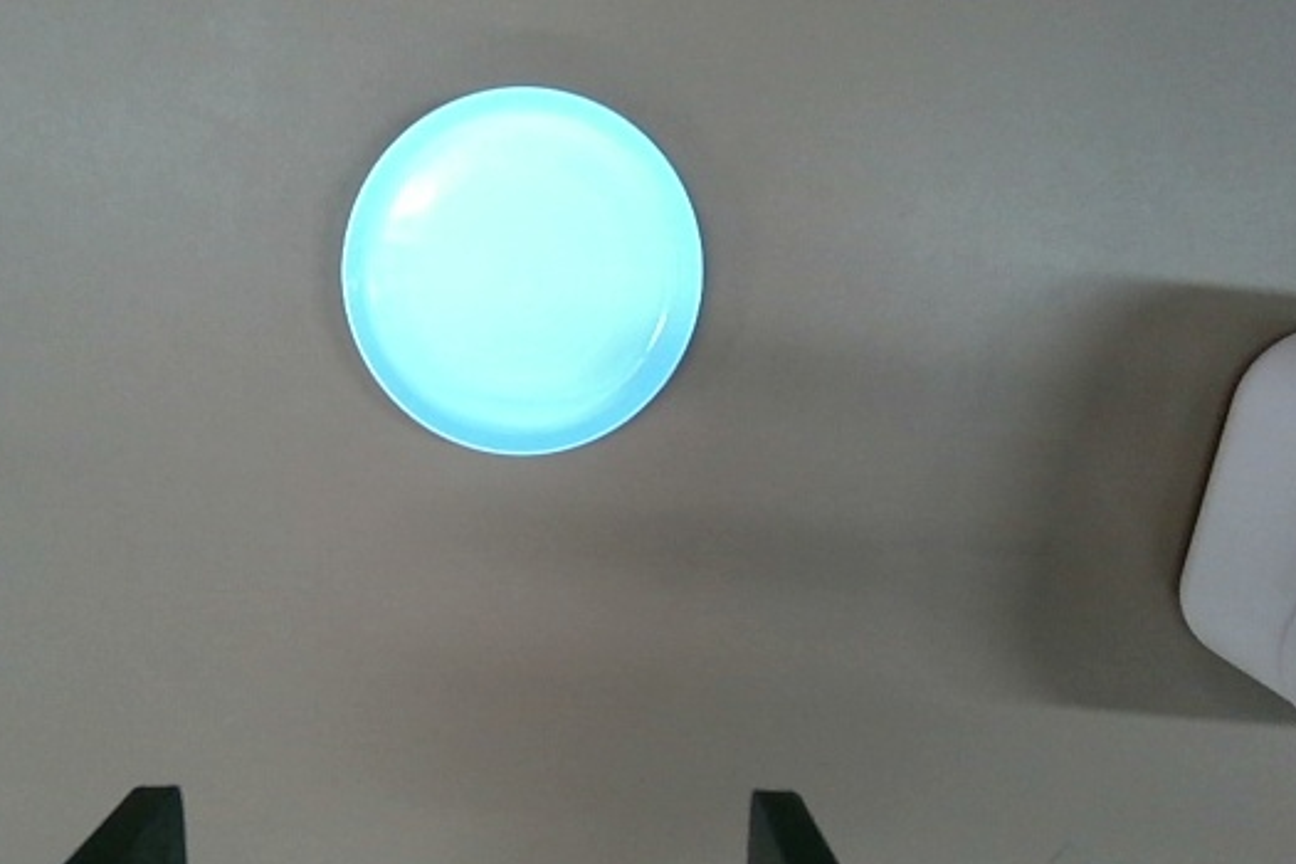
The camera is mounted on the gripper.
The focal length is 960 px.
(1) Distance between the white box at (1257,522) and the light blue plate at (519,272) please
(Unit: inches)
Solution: 16.1 inches.
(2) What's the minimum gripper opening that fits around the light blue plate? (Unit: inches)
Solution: 7.3 inches.
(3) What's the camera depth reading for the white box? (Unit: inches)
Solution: 19.6 inches.
